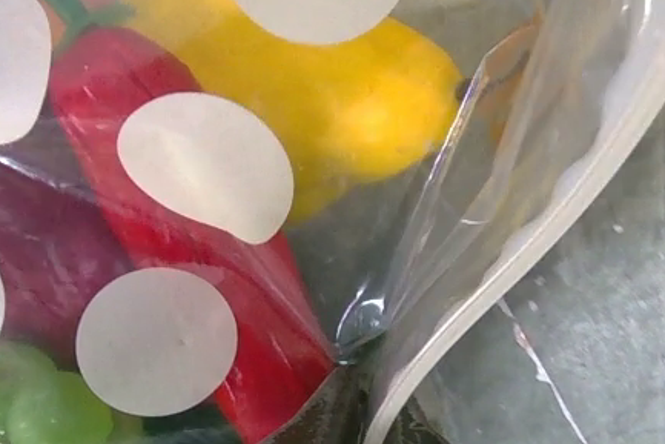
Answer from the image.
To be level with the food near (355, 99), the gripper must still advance 4.5 centimetres.
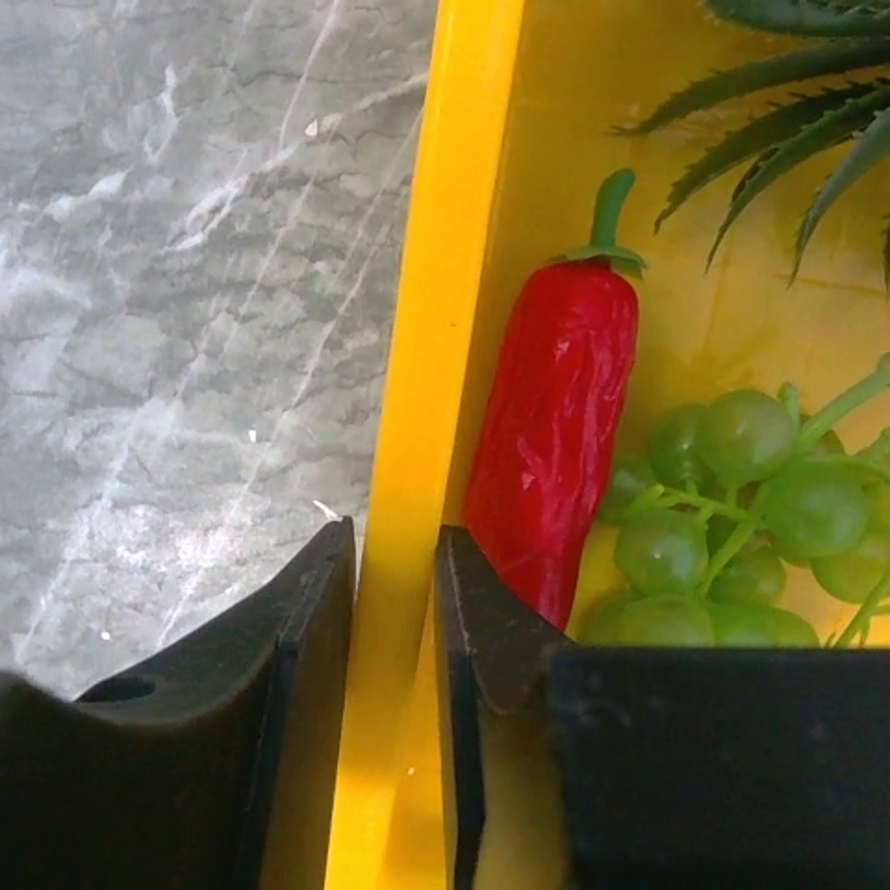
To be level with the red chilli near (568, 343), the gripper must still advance 3.6 centimetres.
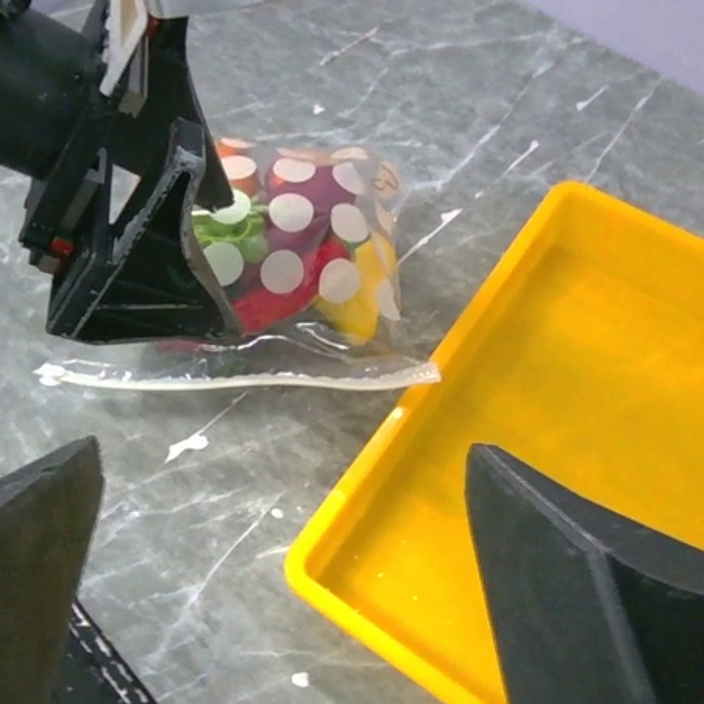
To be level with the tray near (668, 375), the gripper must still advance 24.2 centimetres.
